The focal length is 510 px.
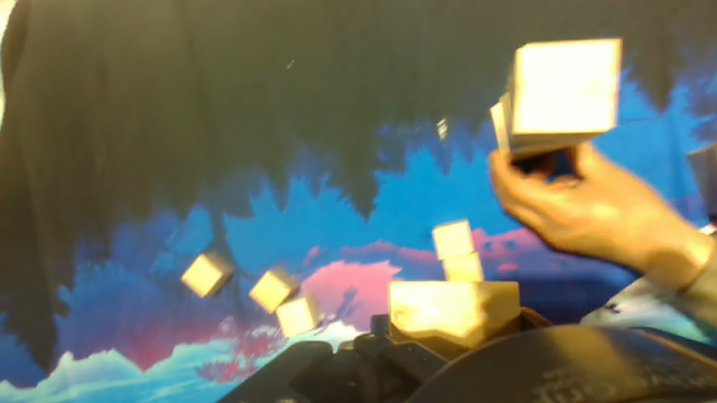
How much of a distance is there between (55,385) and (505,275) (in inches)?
20.12

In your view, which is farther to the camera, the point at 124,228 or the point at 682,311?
the point at 124,228

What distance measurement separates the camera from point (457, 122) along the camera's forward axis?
485 mm

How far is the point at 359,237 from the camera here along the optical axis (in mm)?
507

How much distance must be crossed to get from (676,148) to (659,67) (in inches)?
2.88

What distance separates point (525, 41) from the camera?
471 mm

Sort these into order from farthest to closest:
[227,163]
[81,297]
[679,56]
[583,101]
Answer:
[81,297] > [227,163] > [679,56] > [583,101]

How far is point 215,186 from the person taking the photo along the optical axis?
1.744ft

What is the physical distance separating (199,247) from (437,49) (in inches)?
12.45

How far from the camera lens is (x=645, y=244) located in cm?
38.2

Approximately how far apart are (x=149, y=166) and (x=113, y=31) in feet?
0.489

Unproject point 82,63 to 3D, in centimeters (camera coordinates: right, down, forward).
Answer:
(-30.8, -15.3, 55.3)

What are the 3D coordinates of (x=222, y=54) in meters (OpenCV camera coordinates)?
(-0.148, -0.154, 0.524)

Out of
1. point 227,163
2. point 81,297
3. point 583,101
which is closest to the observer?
point 583,101

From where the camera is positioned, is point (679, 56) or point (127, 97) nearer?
point (679, 56)

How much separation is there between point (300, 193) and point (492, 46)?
23.3 cm

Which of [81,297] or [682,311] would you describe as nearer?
[682,311]

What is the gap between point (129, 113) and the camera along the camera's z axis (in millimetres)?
545

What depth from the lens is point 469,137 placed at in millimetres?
484

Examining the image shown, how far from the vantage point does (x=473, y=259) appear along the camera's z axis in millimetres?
459

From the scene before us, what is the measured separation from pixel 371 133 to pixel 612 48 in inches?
10.17

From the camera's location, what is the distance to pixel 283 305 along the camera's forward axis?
19.33 inches

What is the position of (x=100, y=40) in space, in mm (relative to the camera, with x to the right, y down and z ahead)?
(-286, -175, 548)
